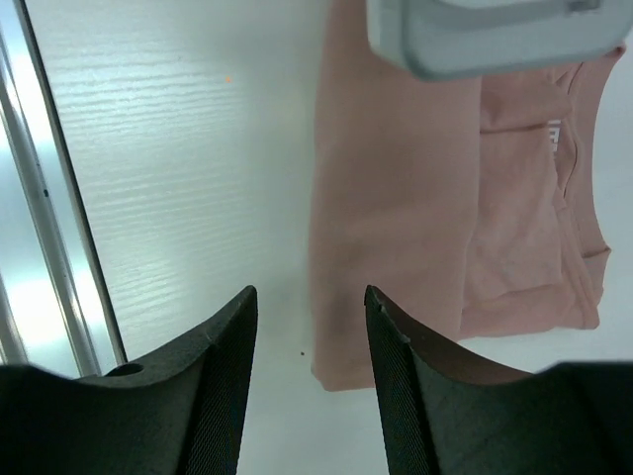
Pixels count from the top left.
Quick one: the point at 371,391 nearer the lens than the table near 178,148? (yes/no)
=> No.
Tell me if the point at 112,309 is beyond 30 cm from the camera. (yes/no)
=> No.
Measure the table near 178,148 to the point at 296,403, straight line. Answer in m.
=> Around 0.158 m, point to point.
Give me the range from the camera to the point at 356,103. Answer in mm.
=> Maybe 178 mm.
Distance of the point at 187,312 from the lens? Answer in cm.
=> Approximately 20.5 cm.
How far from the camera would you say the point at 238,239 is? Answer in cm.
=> The point at 238,239 sits about 20.7 cm away.
